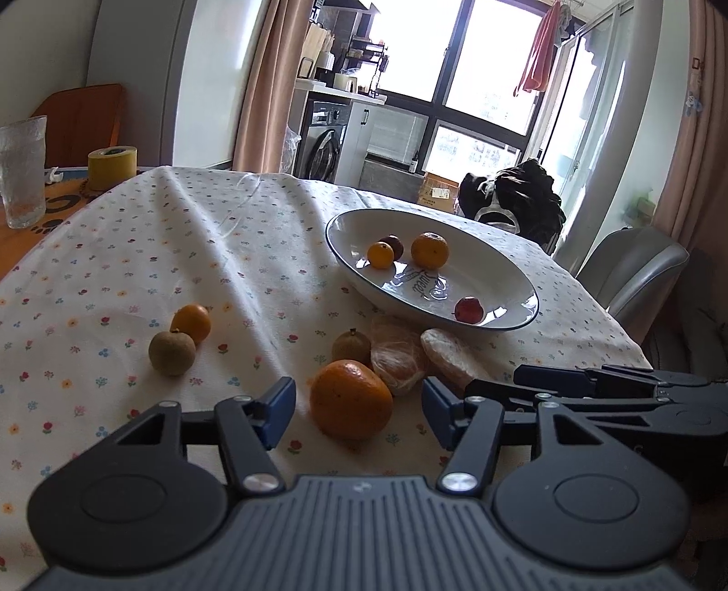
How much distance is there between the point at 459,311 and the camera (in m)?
0.272

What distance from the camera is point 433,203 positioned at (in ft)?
8.007

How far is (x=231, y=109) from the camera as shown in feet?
3.177

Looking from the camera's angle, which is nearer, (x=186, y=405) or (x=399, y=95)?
(x=186, y=405)

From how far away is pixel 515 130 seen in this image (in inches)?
90.80

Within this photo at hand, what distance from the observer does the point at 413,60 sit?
7.572 ft

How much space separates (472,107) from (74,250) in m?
2.878

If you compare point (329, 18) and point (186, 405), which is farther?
point (329, 18)

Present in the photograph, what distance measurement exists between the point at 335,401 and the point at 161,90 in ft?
3.322

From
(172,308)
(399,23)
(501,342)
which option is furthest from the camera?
(399,23)

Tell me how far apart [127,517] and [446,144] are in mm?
3024

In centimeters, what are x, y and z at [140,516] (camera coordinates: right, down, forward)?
(-4.0, 3.8, 4.2)

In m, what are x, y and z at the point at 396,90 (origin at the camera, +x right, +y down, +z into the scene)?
(0.307, -1.822, 2.475)

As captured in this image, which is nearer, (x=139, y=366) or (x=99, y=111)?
(x=139, y=366)

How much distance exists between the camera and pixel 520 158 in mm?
2404

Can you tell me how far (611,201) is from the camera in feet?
3.368

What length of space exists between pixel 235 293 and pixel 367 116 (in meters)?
2.519

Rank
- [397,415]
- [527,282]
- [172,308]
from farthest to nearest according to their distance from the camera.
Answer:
[527,282] > [172,308] > [397,415]

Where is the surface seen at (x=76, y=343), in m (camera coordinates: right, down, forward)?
(-0.182, 0.026, 0.159)

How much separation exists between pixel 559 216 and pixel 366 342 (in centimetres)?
126.4

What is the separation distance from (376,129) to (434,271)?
9.052ft

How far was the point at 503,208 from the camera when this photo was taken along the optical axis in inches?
46.76

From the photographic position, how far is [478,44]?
2.008 meters
